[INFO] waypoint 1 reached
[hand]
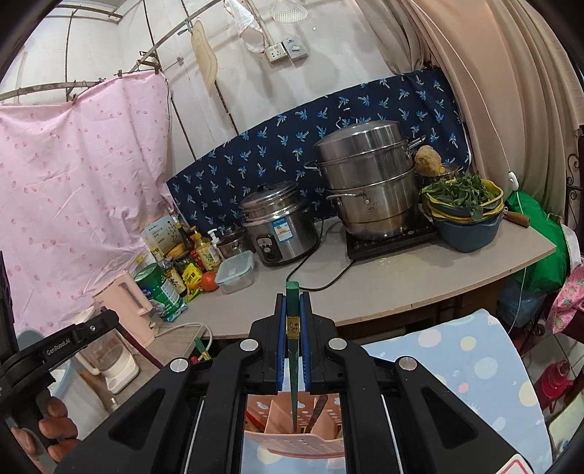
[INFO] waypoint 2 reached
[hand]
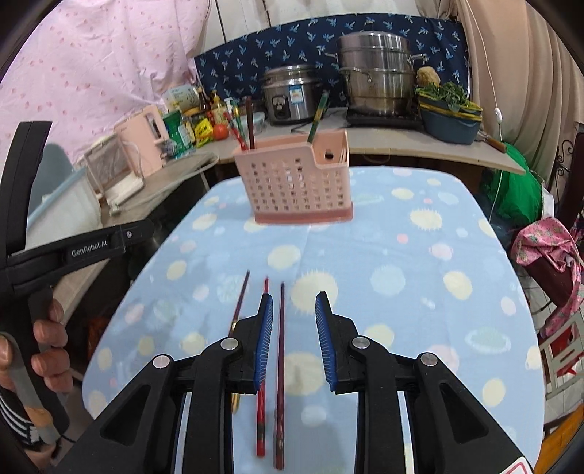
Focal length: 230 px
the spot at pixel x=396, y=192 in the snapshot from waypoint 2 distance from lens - 0.425 meters.
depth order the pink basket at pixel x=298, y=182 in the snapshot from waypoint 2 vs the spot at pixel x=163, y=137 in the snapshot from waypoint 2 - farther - The spot at pixel x=163, y=137 in the snapshot from waypoint 2.
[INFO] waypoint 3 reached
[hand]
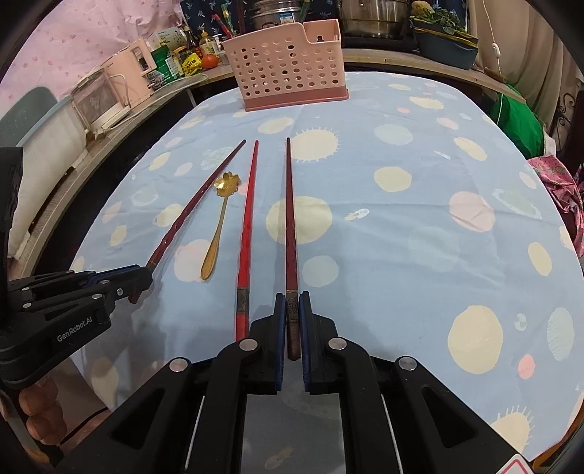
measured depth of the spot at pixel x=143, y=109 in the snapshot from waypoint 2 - 0.553 meters.
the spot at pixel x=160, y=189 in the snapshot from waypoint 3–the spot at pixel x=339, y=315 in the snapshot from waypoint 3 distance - 0.272 meters.
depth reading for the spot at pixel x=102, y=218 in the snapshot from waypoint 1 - 0.677 meters.
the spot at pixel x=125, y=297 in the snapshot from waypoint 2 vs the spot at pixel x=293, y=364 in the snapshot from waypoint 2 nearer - The spot at pixel x=293, y=364 in the snapshot from waypoint 2.
